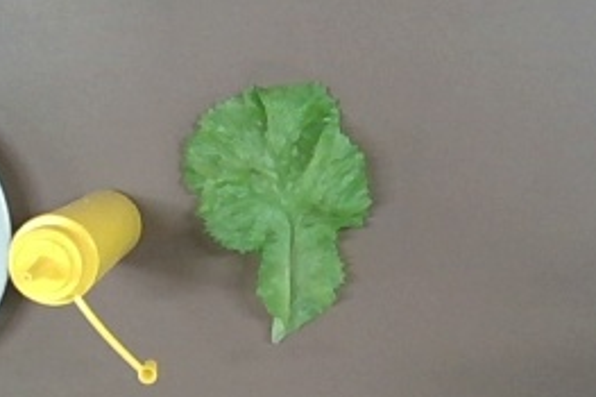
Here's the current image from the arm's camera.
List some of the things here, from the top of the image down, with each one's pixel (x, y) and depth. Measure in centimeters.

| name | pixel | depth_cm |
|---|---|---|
| green leaf | [275, 175] | 56.9 |
| yellow squeeze bottle | [55, 257] | 44.5 |

